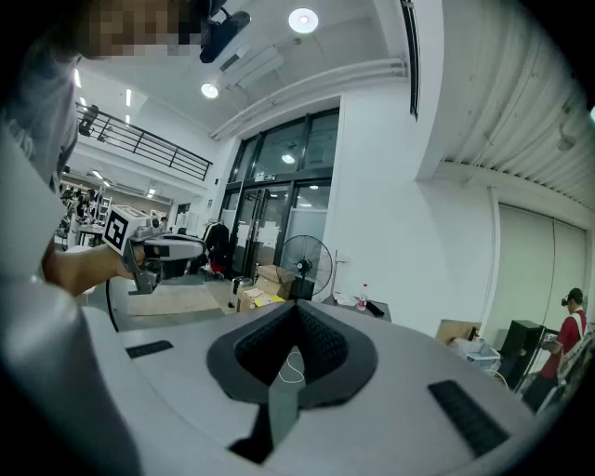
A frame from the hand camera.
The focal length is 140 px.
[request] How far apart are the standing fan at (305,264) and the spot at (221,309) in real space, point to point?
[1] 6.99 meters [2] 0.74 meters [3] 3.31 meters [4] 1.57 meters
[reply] [4]
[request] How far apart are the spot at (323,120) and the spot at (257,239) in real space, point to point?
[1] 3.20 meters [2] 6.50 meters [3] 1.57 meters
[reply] [1]
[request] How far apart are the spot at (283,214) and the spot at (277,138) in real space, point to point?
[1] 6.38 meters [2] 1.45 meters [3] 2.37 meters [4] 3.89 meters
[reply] [3]
